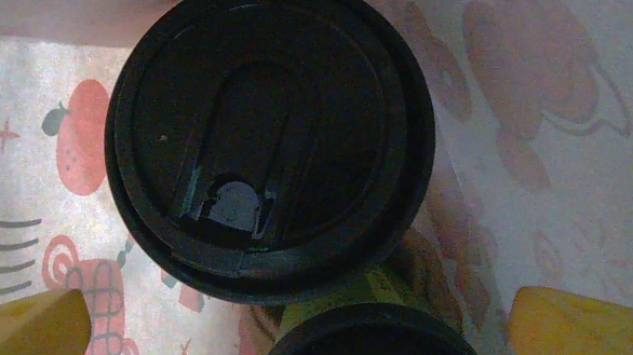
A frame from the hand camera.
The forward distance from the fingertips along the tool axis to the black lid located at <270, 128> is 2.4 cm.
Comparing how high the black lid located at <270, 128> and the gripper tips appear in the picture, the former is higher.
